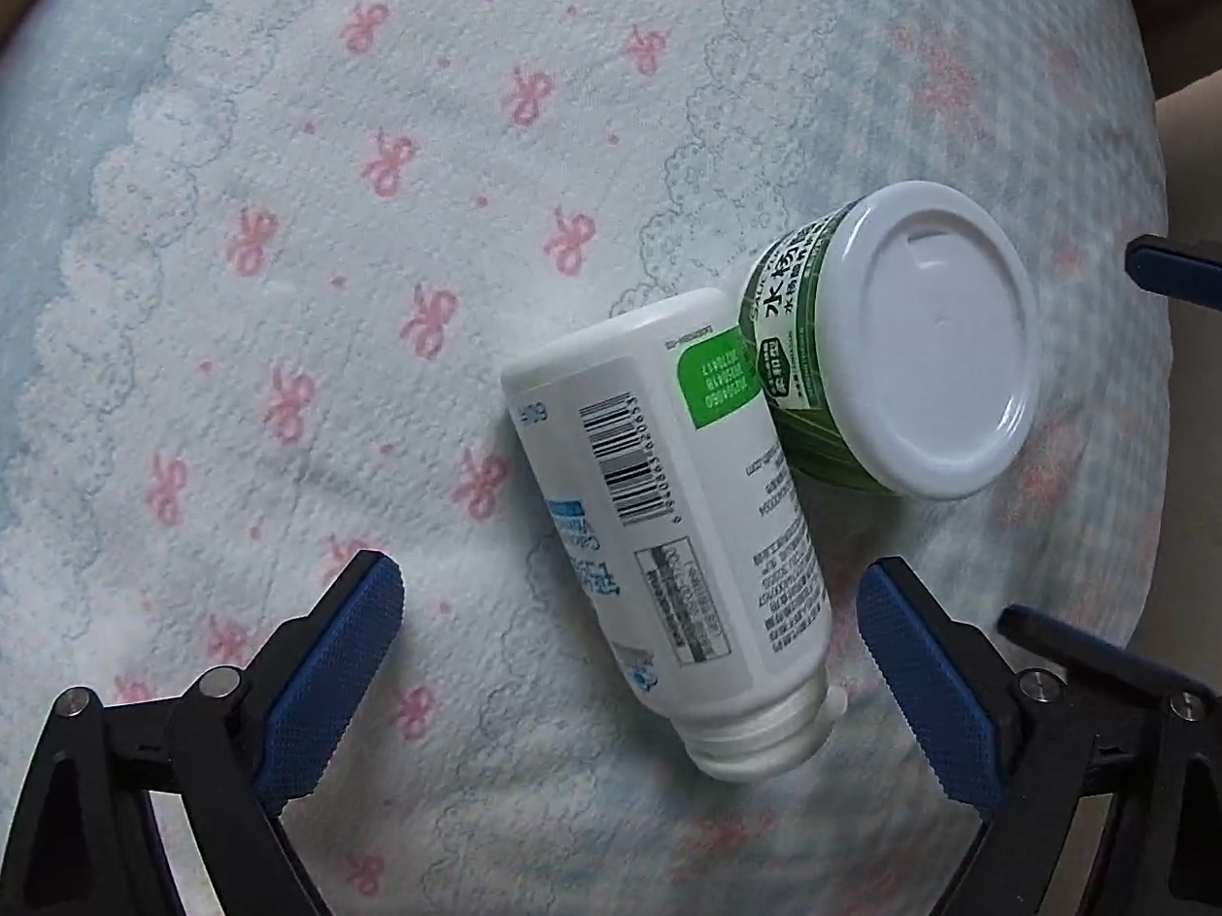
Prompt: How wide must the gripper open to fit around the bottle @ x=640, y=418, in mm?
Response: Around 45 millimeters.

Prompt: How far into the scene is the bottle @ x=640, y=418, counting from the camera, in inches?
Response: Around 3.8 inches.

